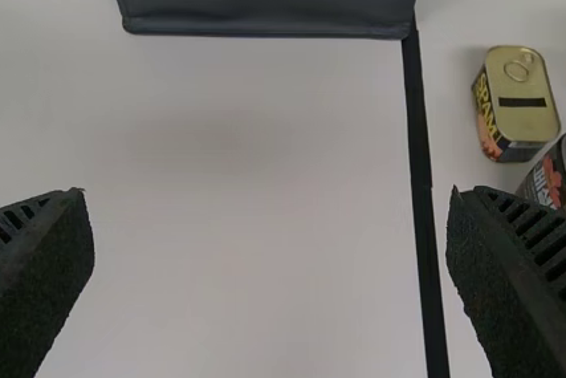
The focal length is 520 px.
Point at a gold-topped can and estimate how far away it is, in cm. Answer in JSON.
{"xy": [513, 97], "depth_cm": 46.8}
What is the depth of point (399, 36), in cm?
53.5
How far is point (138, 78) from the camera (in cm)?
51.9
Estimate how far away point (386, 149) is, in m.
0.489
